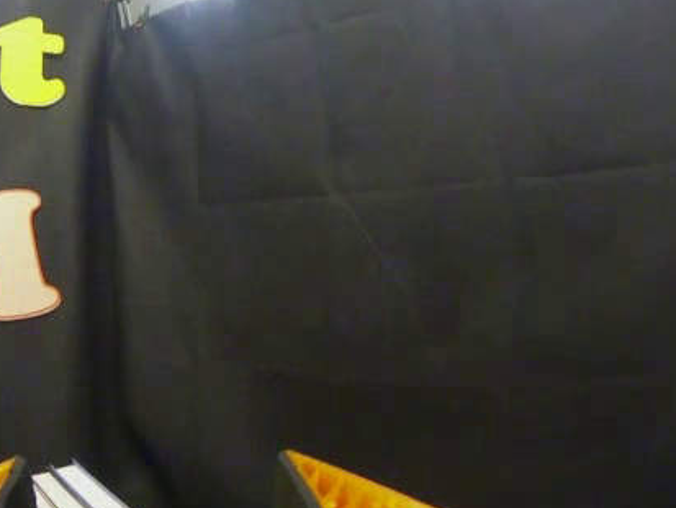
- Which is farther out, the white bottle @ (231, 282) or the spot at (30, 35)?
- I don't see the white bottle anywhere in the frame.
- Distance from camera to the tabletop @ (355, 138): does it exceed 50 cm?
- No tabletop in view, so I can't say.
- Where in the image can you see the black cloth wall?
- (490, 200)
